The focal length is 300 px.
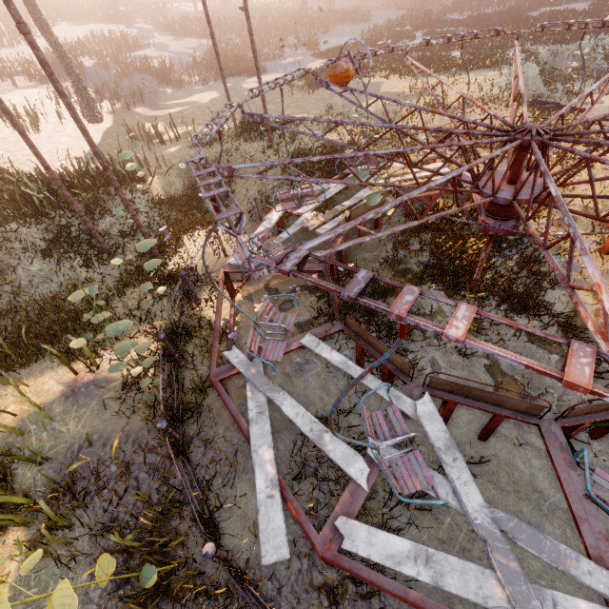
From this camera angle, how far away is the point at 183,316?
8.19 metres

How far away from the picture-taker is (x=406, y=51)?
7762mm

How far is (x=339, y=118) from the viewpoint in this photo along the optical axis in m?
15.4

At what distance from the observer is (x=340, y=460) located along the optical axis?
167 inches

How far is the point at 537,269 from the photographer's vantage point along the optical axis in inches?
268

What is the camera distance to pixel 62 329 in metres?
8.17

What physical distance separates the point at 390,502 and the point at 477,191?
5321 millimetres

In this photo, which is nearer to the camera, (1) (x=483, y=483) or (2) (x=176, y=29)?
(1) (x=483, y=483)

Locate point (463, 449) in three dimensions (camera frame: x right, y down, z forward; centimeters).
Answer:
(278, 254, 532)

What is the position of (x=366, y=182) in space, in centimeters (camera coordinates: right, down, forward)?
(98, -192, 478)

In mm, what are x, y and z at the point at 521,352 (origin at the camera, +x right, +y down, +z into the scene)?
(4290, 948, 6008)

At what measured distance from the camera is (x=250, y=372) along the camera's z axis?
521 cm

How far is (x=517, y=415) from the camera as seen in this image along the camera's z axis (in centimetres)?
443

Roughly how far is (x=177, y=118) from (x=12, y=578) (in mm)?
21311

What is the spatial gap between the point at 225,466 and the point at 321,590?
2.08m

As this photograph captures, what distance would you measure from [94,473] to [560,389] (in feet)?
28.0

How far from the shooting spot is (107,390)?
6.84m

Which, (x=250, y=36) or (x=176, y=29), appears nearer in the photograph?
(x=250, y=36)

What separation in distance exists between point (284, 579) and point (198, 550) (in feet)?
4.31

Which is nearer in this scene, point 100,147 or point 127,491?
point 127,491

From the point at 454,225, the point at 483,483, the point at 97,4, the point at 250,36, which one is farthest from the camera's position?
the point at 97,4

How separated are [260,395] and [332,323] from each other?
1860 mm

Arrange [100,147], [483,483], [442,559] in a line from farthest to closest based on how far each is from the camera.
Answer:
[100,147]
[483,483]
[442,559]
